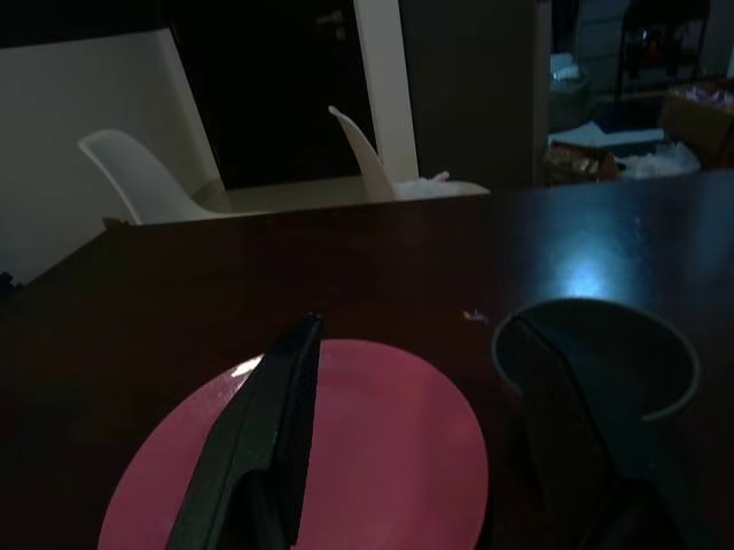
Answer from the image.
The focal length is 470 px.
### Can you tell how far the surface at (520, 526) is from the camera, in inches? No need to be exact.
8

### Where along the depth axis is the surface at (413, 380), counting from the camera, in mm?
294

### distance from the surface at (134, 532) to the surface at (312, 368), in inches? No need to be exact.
8

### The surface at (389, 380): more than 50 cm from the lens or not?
No

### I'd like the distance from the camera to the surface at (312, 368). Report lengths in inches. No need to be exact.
4

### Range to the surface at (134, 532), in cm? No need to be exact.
24

